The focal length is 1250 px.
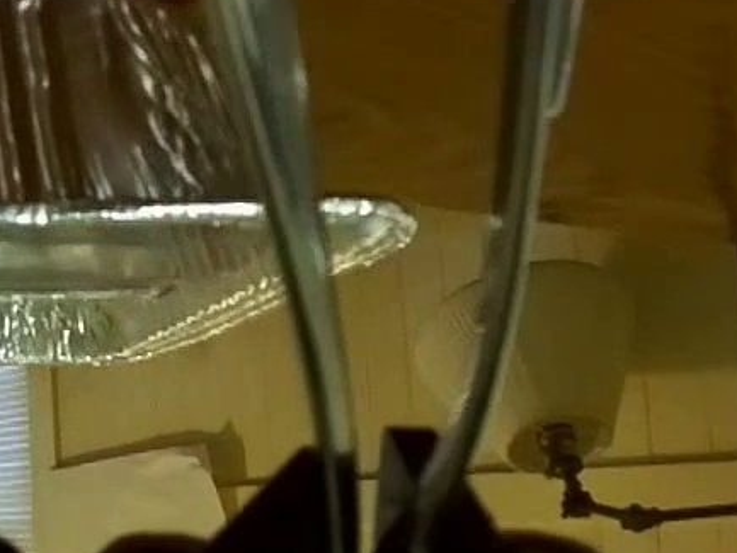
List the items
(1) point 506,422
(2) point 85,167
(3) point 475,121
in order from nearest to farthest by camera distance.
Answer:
(2) point 85,167 < (3) point 475,121 < (1) point 506,422

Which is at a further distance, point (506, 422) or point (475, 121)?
point (506, 422)

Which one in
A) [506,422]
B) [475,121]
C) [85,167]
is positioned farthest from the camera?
[506,422]

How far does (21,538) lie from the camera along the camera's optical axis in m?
2.759

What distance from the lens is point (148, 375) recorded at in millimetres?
2436

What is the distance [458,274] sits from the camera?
187.2cm

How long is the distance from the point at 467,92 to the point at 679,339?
1.305m

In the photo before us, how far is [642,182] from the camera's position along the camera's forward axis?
57.1 centimetres

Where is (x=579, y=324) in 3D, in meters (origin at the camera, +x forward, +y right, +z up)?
(1.570, 0.243, -0.060)

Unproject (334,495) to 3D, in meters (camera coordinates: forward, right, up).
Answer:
(0.145, -0.004, -0.025)

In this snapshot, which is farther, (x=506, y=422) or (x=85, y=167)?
(x=506, y=422)

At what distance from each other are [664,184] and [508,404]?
39.71 inches

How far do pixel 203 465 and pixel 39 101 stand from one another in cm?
209.0

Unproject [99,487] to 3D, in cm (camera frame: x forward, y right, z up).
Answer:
(253.6, -55.6, -43.9)

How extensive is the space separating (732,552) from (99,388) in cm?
140.0

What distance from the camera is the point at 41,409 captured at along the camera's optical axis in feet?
8.998

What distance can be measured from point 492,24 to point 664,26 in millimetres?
51

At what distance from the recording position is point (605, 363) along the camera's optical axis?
1.577 metres

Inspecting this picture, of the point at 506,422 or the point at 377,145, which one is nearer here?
the point at 377,145

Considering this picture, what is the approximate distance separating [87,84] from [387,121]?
17.8 centimetres

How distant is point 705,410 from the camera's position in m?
1.632

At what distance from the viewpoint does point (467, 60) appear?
0.381 m

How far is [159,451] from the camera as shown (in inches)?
94.20
